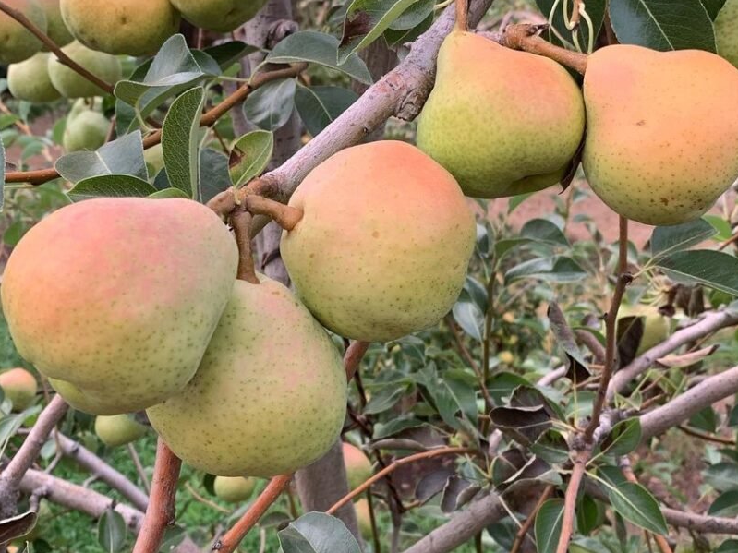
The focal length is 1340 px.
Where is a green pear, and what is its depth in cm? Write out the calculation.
Position in the image: (259, 390)
Endpoints: (208, 470), (307, 309)
Size in the image = sqrt((307 - 208)^2 + (470 - 309)^2) = 189 px
Physical size: about 6.2 cm
Distance from the camera = focal length * physical size / size in the image = 1340 * 6.2 / 189 = 44.0 cm
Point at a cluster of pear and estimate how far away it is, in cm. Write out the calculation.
Position in the image: (232, 327)
Endpoints: (23, 357), (470, 251)
Size in the image = sqrt((470 - 23)^2 + (357 - 251)^2) = 459 px
Physical size: about 15.0 cm
Distance from the camera = focal length * physical size / size in the image = 1340 * 15.0 / 459 = 43.8 cm
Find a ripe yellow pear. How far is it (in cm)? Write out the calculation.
Position in the image: (118, 297)
Endpoints: (21, 355), (228, 233)
Size in the image = sqrt((228 - 21)^2 + (355 - 233)^2) = 240 px
Physical size: about 7.4 cm
Distance from the camera = focal length * physical size / size in the image = 1340 * 7.4 / 240 = 41.3 cm
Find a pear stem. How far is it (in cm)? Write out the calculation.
Position in the image: (543, 47)
Endpoints: (505, 30), (586, 65)
Size in the image = sqrt((586 - 505)^2 + (65 - 30)^2) = 88 px
Physical size: about 3.4 cm
Distance from the camera = focal length * physical size / size in the image = 1340 * 3.4 / 88 = 51.8 cm
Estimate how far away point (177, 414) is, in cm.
44.3
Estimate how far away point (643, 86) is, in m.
0.481
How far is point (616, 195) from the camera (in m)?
0.492
